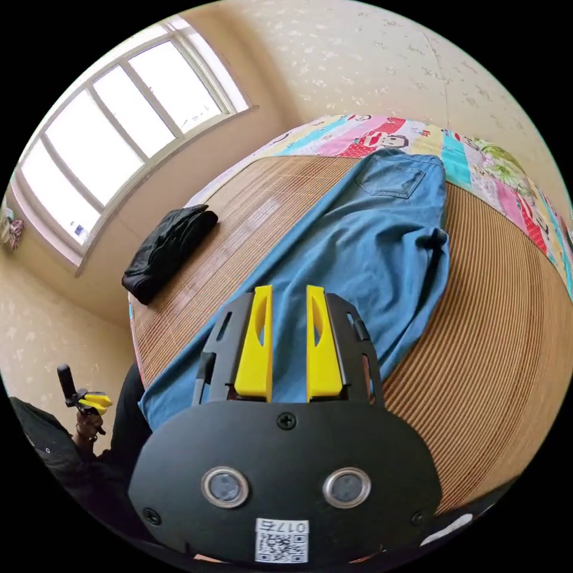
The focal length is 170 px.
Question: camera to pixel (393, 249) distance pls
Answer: 18.9 centimetres

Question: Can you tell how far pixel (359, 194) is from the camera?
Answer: 25.7 centimetres

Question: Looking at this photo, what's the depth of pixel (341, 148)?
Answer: 40.5 centimetres

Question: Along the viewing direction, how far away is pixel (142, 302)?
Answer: 35.5 centimetres

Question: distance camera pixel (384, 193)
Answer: 23.5 centimetres

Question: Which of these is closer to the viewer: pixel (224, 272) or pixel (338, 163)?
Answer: pixel (224, 272)

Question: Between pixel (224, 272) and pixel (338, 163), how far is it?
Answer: 40.8 centimetres

